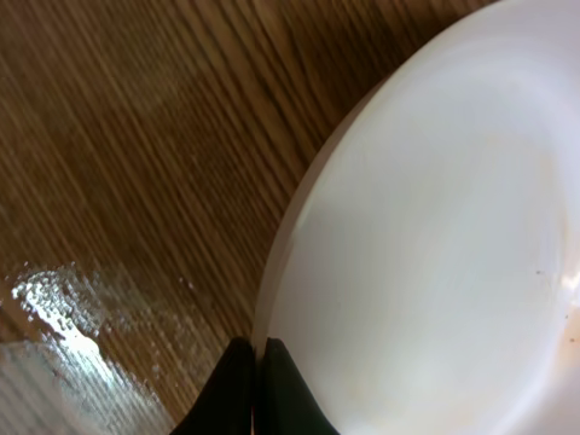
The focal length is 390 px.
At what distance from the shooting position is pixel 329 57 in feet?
0.557

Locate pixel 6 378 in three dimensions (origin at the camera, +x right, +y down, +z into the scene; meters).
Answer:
(-0.131, 0.075, 0.169)

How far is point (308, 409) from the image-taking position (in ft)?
0.203

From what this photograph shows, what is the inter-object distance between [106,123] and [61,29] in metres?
0.042

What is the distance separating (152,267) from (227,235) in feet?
0.120

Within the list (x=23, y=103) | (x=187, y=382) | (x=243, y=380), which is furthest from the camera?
(x=187, y=382)

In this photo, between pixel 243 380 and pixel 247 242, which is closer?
pixel 243 380

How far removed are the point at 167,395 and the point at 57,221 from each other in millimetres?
95

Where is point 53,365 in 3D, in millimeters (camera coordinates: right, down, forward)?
(-109, 68, 171)

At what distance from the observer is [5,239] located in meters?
0.161

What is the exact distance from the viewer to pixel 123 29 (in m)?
0.158

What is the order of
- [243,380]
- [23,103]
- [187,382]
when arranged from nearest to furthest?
[243,380], [23,103], [187,382]

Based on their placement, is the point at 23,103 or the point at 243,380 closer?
the point at 243,380

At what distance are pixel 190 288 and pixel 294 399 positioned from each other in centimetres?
11.9

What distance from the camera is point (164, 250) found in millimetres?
171

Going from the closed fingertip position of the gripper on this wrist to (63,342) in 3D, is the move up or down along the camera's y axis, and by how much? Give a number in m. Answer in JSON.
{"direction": "down", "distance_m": 0.023}

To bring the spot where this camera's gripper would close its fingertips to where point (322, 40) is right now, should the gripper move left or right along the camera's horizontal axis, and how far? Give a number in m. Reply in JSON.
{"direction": "right", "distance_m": 0.022}

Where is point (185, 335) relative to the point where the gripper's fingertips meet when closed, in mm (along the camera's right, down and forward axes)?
(-39, 20, 82)

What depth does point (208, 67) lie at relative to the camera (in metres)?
0.164

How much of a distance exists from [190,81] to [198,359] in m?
0.125

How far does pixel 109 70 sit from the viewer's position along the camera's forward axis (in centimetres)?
15.9

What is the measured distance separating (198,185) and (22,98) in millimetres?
83

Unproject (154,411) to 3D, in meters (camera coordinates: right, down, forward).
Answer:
(-0.065, 0.092, 0.179)

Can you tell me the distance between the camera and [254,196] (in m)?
0.173

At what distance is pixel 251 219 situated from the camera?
0.571ft

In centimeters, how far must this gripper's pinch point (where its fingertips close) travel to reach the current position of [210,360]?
9.6
